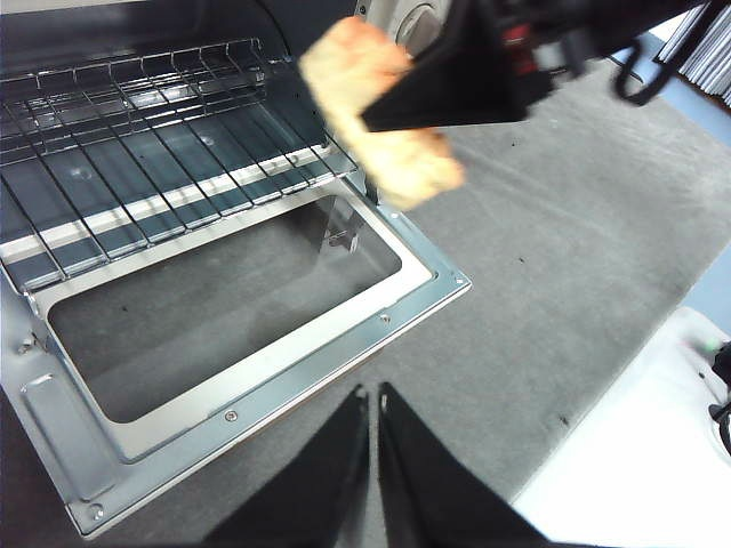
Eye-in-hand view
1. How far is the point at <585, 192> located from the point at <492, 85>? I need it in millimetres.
442 millimetres or so.
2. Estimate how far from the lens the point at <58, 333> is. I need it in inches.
Close to 13.0 inches.
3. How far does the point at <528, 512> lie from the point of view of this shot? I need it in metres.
Its depth is about 0.352 metres.
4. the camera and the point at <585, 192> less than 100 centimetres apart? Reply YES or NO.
YES
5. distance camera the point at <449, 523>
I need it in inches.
About 2.7 inches.
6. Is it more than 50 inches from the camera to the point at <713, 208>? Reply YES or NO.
NO
